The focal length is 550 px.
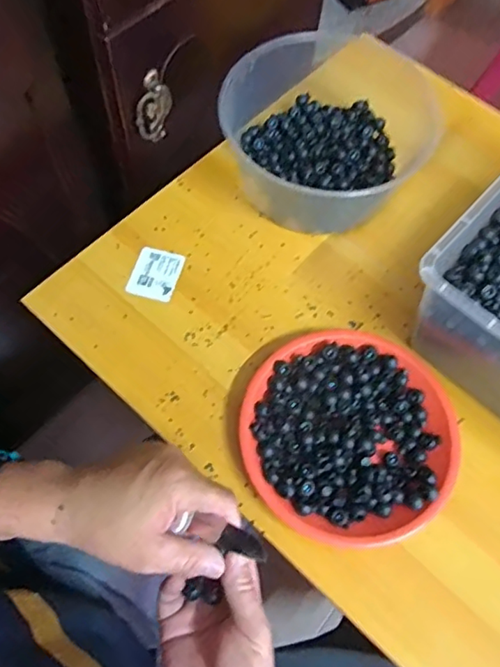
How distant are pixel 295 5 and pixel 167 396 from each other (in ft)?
1.73

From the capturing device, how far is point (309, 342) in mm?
538

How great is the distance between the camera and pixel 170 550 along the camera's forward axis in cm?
37.5

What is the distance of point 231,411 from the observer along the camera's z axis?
53.2 centimetres

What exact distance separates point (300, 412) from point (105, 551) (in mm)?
220

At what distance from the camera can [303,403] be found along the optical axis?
1.689ft

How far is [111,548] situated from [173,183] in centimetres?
42.7

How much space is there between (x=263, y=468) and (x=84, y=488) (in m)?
0.17

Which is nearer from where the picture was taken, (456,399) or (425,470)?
(425,470)

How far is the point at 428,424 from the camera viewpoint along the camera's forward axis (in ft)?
1.69

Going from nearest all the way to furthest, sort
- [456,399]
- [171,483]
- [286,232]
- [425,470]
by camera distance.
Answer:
[171,483], [425,470], [456,399], [286,232]

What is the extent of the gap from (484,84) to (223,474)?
1095mm

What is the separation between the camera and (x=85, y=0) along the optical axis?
0.46 meters

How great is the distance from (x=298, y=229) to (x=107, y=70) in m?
0.25

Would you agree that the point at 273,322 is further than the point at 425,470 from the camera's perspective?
Yes

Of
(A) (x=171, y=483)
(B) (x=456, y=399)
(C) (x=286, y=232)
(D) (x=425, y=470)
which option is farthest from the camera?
(C) (x=286, y=232)

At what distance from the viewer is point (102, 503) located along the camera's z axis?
0.37 m

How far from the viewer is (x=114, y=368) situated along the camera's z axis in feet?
1.79

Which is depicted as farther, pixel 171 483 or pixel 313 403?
pixel 313 403

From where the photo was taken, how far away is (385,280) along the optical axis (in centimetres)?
60.1

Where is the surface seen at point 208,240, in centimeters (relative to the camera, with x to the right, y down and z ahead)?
(-4.6, -10.4, 61.4)

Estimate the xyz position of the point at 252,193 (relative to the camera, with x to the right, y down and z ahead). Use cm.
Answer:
(0.3, -16.2, 64.0)

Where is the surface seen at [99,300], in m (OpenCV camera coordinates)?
(-0.158, -0.035, 0.576)
